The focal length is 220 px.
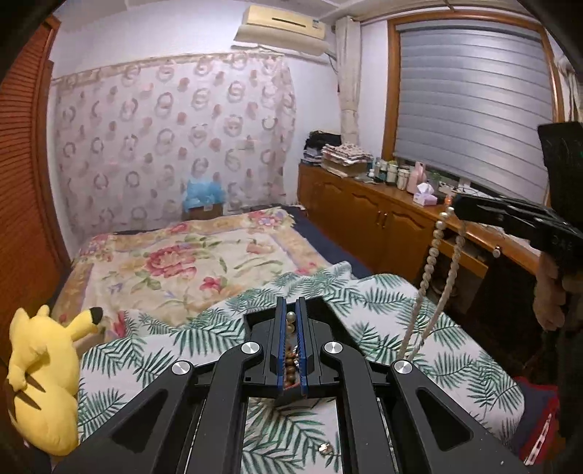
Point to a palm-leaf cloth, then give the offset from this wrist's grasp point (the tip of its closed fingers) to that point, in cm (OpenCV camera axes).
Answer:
(383, 292), offset (19.5, 5.8, 31.3)

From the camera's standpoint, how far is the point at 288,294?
0.777 metres

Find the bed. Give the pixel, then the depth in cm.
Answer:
(175, 263), 96.1 cm

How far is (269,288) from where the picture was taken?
2.727 ft

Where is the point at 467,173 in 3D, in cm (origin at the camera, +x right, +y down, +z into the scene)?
(126.1, -53.7, 117.1)

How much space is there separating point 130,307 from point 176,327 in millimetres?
236

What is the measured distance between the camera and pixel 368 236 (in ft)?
5.219

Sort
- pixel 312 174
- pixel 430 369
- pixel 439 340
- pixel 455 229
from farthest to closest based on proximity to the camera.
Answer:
pixel 312 174 → pixel 455 229 → pixel 439 340 → pixel 430 369

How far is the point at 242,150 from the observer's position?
187.1cm

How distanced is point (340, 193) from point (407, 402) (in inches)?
71.68

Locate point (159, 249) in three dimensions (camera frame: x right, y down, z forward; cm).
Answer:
(-69.9, 0.8, 104.1)

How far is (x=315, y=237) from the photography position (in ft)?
4.190

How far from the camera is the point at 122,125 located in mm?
1228

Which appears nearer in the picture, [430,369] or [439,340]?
[430,369]

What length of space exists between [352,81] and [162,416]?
2.355 meters

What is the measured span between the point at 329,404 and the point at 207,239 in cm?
109.5

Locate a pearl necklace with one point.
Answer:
[435,237]

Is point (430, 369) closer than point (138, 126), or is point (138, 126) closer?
point (430, 369)

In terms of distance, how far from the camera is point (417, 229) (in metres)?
1.200

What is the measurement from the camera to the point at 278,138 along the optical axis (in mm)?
1942
